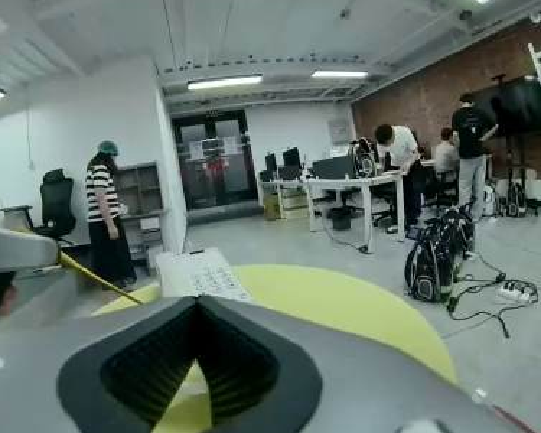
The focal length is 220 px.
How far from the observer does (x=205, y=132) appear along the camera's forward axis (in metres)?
3.994

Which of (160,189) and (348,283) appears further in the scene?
(160,189)

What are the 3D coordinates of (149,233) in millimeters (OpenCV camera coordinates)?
(-1192, 195, 1958)

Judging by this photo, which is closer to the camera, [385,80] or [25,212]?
[25,212]

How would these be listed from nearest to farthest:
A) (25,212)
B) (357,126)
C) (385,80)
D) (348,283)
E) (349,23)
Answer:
(348,283) < (25,212) < (349,23) < (385,80) < (357,126)

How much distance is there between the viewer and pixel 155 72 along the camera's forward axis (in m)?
2.252

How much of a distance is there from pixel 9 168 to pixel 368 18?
5.240 m

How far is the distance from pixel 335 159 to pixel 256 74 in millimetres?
1693

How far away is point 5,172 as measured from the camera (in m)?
1.432

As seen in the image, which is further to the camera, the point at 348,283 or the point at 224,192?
the point at 224,192

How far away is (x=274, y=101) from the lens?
169.45 inches

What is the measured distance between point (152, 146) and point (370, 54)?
3.969 m

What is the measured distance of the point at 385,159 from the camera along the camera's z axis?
2.551 metres

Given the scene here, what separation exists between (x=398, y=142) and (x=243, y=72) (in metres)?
2.417

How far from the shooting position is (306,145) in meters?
4.810

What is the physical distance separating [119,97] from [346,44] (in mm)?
3466

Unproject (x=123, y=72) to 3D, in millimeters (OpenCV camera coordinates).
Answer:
(-1692, -1773, 1888)

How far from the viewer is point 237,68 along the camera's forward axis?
9.787 ft

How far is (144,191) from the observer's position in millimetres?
2108

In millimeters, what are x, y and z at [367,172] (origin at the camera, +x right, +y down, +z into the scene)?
(945, -399, 2134)

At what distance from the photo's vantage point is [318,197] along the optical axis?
15.520 ft

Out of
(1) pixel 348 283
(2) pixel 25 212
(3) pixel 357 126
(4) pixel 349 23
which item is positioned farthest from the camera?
(3) pixel 357 126

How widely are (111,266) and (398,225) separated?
2901 millimetres
